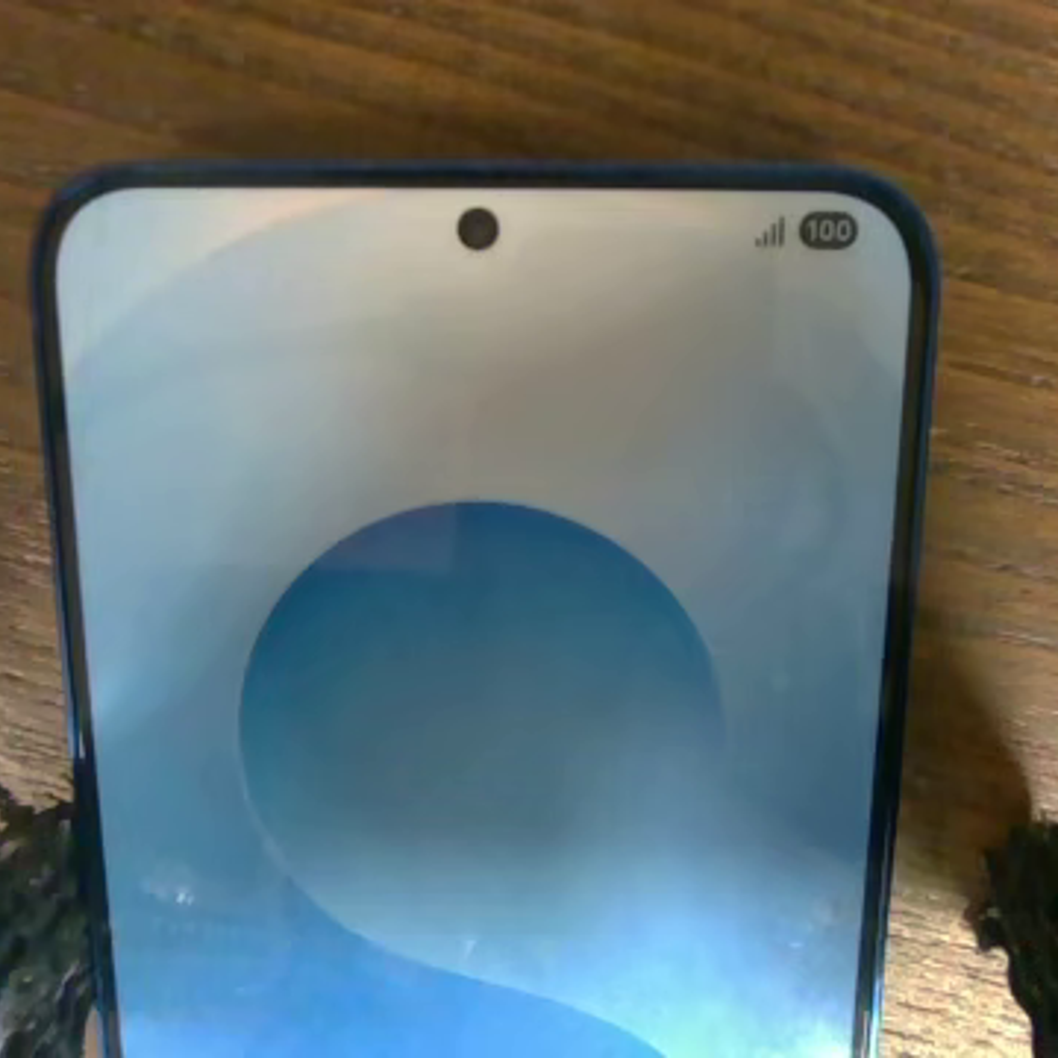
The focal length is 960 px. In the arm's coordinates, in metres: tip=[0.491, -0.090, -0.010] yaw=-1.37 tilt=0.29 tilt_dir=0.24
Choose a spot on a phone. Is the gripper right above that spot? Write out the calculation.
Phone: at (486, 412)
Spot straight below the gripper: (565, 868)
Gap right in the image: about -0.007 m
Gap up in the image: about 0.045 m
Image right, in the arm's axes = (cos(yaw), sin(yaw)) = (cos(-1.37), sin(-1.37)) = (0.199, -0.980)
Image up, in the arm's axes = (-sin(yaw), cos(yaw)) = (0.980, 0.199)
Move = gap right * image right + gap up * image up = -0.007 * (0.199, -0.980) + 0.045 * (0.980, 0.199) = (0.043, 0.016) m
Target = tip + move = (0.491, -0.090) + (0.043, 0.016) = (0.534, -0.074) m
Distance to move = sqrt(0.043^2 + 0.016^2) = 0.046 m
Lined up (within 0.02 m)? 0.046 >= 0.02, so no
